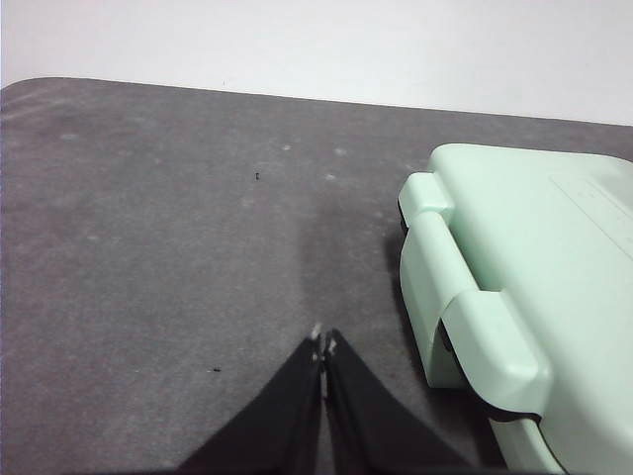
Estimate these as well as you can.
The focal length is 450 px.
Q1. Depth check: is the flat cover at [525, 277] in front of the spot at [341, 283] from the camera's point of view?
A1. yep

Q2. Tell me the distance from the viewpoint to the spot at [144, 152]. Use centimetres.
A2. 46.8

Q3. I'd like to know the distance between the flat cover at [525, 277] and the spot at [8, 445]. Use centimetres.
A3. 25.0

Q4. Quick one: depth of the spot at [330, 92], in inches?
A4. 26.9

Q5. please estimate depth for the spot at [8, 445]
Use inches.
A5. 8.0

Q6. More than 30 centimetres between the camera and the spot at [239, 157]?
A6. yep

